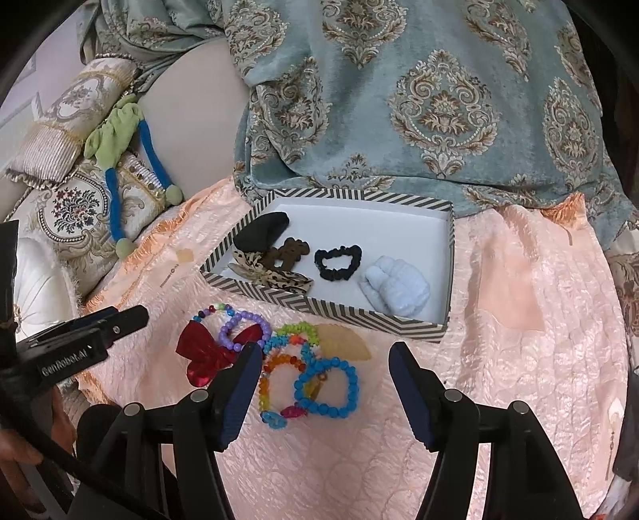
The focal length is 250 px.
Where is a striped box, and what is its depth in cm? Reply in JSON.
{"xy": [407, 327], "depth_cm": 22.5}
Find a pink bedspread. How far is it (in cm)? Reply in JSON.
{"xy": [504, 304], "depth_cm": 22.9}
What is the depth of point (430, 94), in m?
0.319
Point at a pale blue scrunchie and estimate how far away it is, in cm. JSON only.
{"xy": [393, 286], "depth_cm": 23.8}
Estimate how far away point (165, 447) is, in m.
0.195
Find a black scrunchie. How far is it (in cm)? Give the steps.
Position in the image: (331, 275)
Opposite edges: (315, 264), (360, 261)
Apparent size = √((360 - 315)² + (264 - 261)²) = 45 px
Actual size ≈ 5.8 cm
Depth = focal length · actual size / apparent size = 250 · 5.8 / 45 = 32.2 cm
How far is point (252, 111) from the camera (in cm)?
42.7
